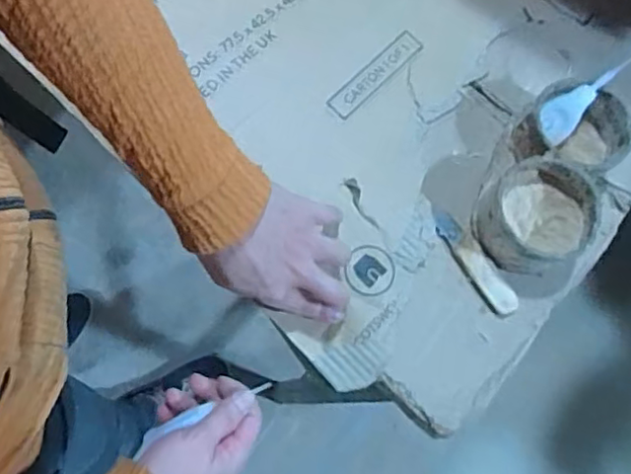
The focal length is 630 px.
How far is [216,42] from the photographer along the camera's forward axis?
52.8 centimetres

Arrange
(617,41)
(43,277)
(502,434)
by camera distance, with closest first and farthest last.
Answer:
(43,277), (617,41), (502,434)

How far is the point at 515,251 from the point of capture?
0.497 metres

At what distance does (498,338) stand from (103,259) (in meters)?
0.952

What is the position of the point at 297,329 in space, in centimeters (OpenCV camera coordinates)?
(-1.5, 7.2, 49.8)

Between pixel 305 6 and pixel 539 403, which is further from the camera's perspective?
pixel 539 403

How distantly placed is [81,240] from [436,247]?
935 millimetres

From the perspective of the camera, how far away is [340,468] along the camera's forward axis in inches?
52.49

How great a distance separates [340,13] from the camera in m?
0.562

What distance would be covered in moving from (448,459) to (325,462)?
24.8cm

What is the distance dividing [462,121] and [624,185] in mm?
148

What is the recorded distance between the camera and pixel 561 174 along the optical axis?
0.520 meters

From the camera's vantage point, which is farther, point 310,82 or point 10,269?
point 310,82

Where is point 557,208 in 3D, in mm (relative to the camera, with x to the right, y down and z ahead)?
(197, -24, 535)

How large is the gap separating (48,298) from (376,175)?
27.4cm

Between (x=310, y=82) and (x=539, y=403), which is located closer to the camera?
(x=310, y=82)

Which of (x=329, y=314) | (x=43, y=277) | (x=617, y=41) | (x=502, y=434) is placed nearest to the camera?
(x=43, y=277)

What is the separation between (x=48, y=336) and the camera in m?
0.406

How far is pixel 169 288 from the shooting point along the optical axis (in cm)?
135.4

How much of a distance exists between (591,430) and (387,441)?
1.402 ft

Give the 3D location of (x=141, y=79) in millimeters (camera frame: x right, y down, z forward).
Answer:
(-96, -86, 332)

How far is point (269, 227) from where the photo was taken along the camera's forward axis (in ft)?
1.403

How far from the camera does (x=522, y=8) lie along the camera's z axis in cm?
60.3
